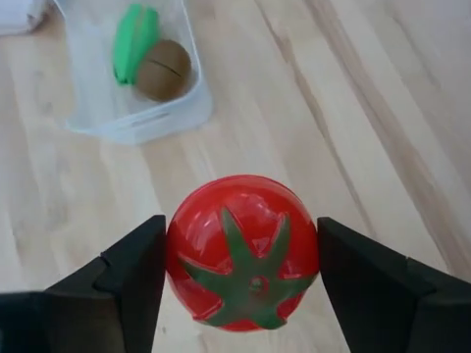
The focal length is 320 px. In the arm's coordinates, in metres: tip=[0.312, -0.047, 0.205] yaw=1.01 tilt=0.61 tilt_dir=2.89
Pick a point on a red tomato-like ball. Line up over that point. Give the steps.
Red tomato-like ball: at (241, 251)
Where the gripper would land: (248, 235)
Gap right in the image ≈ 0.000 m
Gap up in the image ≈ -0.005 m
Image right, in the arm's axes = (cos(yaw), sin(yaw)) = (cos(1.01), sin(1.01)) = (0.532, 0.847)
Image up, in the arm's axes = (-sin(yaw), cos(yaw)) = (-0.847, 0.532)
Move = gap right × image right + gap up × image up = 0.000 × (0.532, 0.847) + (-0.005) × (-0.847, 0.532) = (0.004, -0.003) m
New position = tip + move = (0.312, -0.047) + (0.004, -0.003) = (0.316, -0.050) m
Distance to move = √(0.004² + (-0.003)²) = 0.005 m
Lined up before the move (within 0.02 m)? 0.005 < 0.02, so yes
